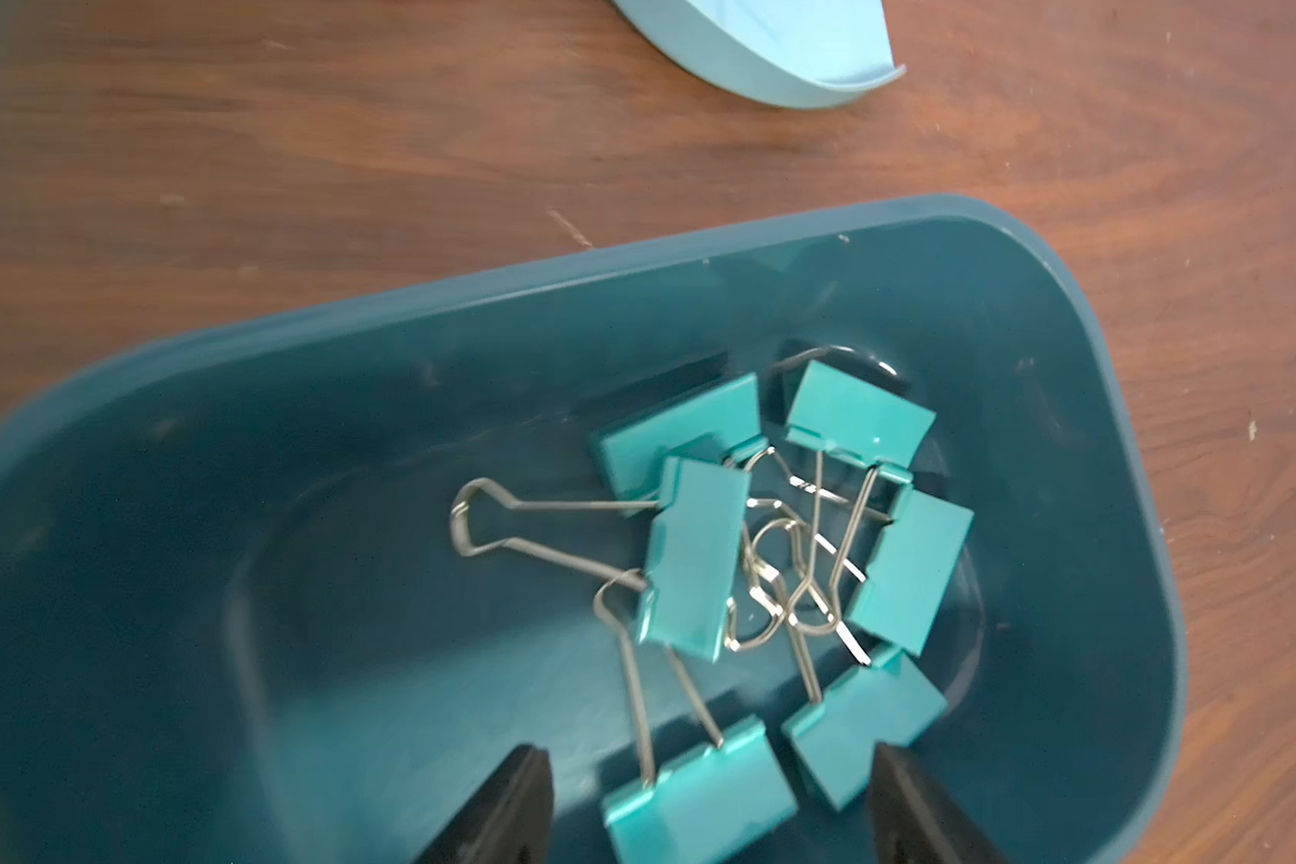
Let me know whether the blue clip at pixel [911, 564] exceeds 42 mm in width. no
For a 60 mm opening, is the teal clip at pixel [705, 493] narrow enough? yes
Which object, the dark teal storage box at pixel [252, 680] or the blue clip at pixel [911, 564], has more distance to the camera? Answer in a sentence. From the camera's viewpoint, the farther of the dark teal storage box at pixel [252, 680] and the blue clip at pixel [911, 564] is the blue clip.
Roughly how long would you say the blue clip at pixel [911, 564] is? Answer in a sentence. The length of the blue clip at pixel [911, 564] is about 49 mm.
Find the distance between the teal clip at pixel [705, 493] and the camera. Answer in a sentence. The teal clip at pixel [705, 493] sits 151 mm from the camera.
